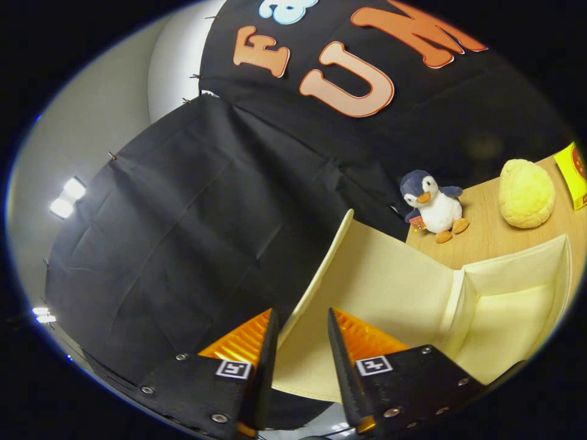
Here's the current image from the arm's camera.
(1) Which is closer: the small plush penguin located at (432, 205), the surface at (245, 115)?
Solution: The small plush penguin located at (432, 205).
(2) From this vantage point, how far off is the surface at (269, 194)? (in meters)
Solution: Approx. 0.860 m.
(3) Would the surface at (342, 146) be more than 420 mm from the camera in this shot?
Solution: Yep.
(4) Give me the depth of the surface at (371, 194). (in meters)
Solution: Approx. 0.886 m.
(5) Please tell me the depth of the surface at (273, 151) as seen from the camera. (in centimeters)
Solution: Approx. 90.8 cm.
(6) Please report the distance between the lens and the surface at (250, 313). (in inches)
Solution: Approx. 28.2 in.
